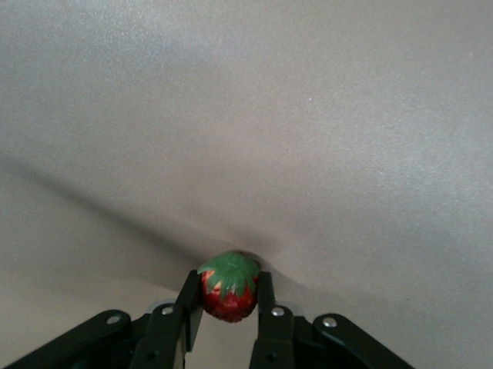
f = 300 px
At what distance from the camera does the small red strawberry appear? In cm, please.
14.0 cm

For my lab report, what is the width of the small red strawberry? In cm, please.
2.7 cm

